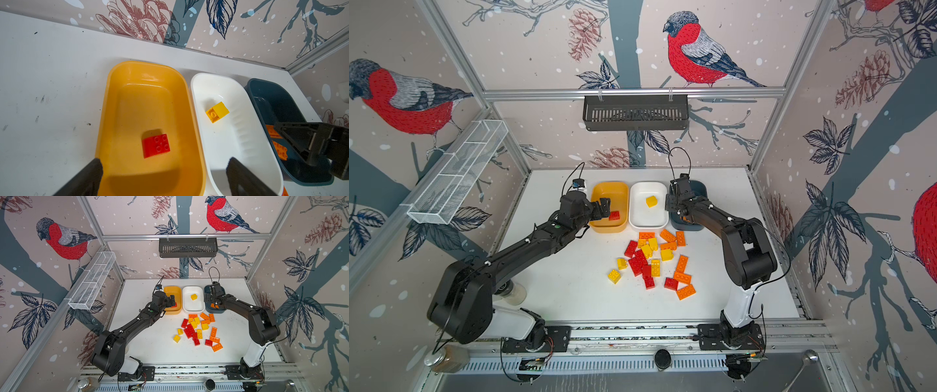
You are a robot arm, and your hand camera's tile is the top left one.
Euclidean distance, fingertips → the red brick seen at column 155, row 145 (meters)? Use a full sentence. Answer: The gap from the gripper tips to the red brick seen at column 155, row 145 is around 0.155m.
